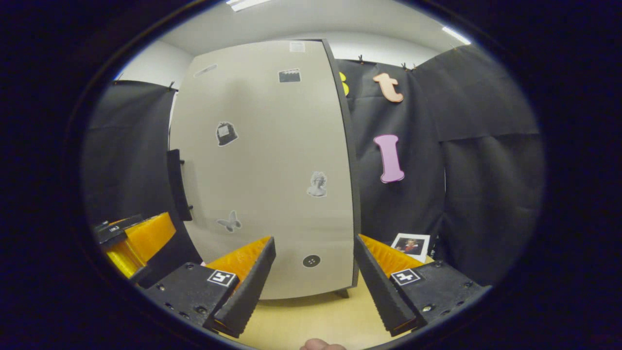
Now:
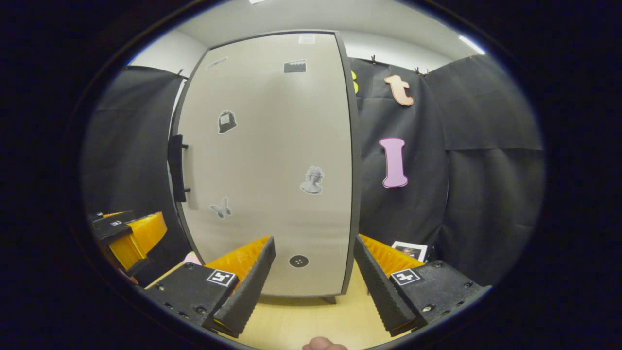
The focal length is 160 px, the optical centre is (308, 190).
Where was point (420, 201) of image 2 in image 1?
[419, 194]
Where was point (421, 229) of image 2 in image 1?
[423, 219]
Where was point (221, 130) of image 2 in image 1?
moved
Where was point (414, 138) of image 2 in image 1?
[407, 133]
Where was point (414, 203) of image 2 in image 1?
[413, 196]
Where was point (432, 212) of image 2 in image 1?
[431, 203]
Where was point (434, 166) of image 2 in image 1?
[428, 159]
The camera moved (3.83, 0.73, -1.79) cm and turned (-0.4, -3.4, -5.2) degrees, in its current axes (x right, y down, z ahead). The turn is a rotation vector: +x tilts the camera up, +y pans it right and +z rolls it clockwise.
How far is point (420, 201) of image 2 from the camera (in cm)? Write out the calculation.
In image 1: (419, 194)
Lens distortion: too large to triangulate
Depth by eye: about 69.1 cm
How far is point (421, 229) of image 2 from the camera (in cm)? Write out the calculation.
In image 1: (423, 219)
Lens distortion: too large to triangulate
Depth by eye: about 71.1 cm
